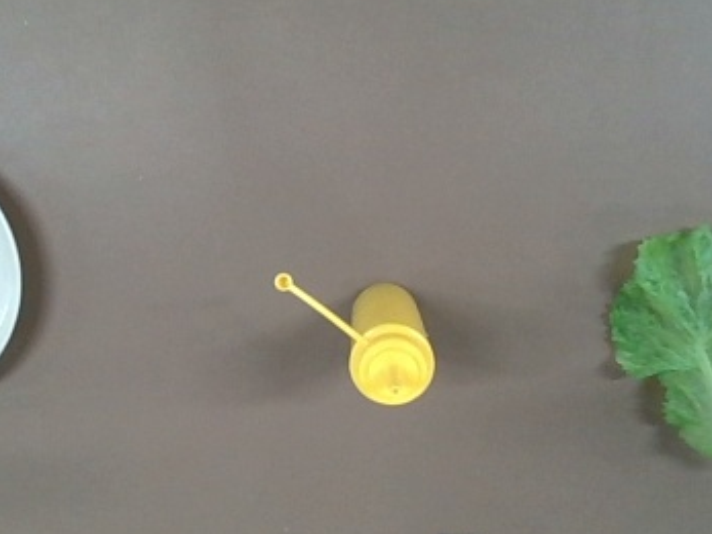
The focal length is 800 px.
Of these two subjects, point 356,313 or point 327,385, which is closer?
point 356,313

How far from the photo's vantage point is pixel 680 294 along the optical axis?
56.7 centimetres

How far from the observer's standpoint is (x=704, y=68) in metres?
0.56

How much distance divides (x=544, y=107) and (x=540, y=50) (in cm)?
3.9

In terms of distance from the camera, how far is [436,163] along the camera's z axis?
57.4 centimetres

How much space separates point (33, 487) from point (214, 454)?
0.498 feet

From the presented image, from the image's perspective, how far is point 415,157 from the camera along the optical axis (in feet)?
1.88

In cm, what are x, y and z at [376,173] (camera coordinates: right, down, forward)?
(1.3, -6.7, 57.5)

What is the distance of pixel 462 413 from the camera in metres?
0.60

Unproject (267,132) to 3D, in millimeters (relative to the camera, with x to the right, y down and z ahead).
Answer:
(-65, -97, 571)

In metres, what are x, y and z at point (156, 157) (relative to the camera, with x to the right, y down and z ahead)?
(-0.147, -0.081, 0.573)

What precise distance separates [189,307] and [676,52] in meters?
0.38

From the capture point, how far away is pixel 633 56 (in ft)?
1.85

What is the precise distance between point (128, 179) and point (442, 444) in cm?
30.6

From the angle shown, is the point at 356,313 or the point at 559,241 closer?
the point at 356,313

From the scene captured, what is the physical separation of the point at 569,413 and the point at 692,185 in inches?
7.18

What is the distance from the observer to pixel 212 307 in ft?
1.94

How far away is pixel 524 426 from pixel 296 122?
0.28m

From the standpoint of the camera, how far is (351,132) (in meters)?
0.57

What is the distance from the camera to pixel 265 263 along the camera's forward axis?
23.03 inches

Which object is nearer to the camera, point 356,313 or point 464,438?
point 356,313
